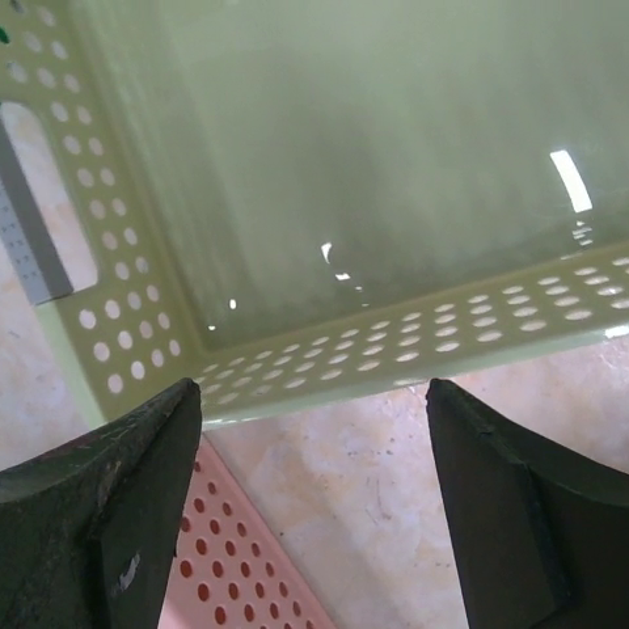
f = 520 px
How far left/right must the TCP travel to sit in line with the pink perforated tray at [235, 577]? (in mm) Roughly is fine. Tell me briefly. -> That's 46 mm left.
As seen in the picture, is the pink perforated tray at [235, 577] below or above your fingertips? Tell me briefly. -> The pink perforated tray at [235, 577] appears below the fingertips in the picture.
